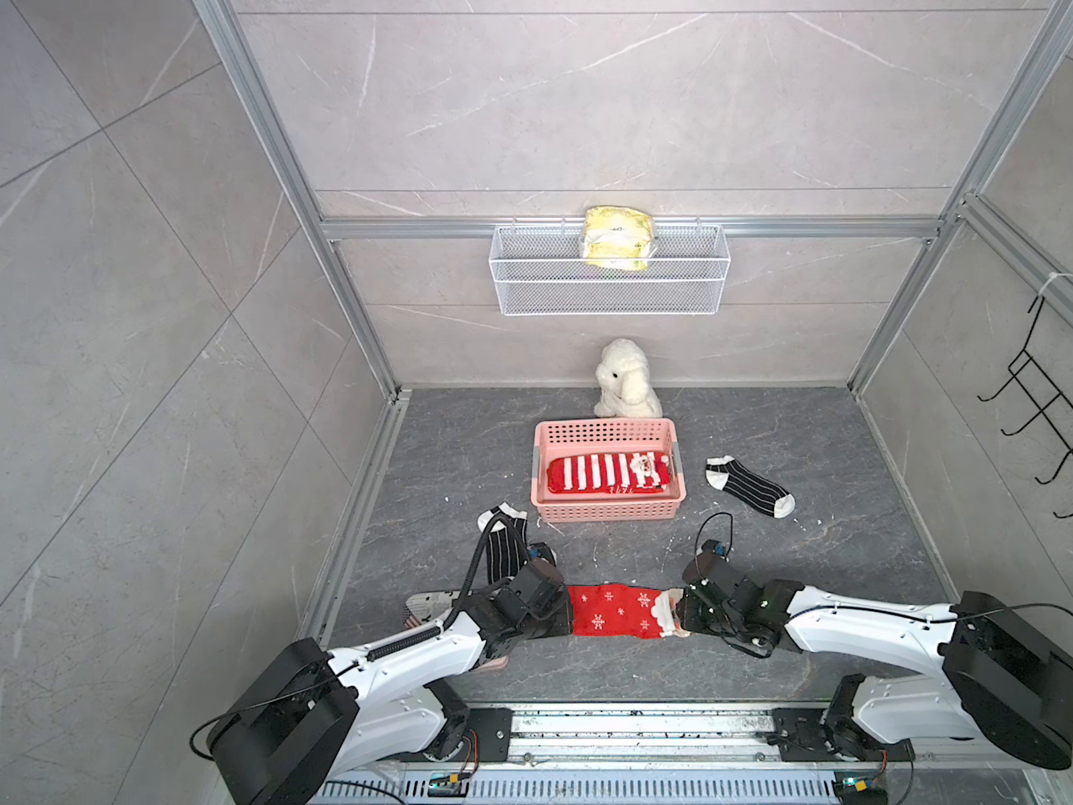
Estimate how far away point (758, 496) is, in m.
1.025
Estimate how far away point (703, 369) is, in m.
1.226
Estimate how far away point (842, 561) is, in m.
0.939
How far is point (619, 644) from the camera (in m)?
0.845
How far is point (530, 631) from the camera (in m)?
0.708
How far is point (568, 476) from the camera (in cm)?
102.5
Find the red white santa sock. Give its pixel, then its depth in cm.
(607, 473), 102.2 cm
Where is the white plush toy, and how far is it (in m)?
(622, 374), 0.995 m
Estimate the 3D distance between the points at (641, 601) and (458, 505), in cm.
42.7
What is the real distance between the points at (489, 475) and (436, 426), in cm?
20.3
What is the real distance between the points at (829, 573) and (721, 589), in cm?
38.2
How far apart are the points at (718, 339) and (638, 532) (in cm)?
51.0
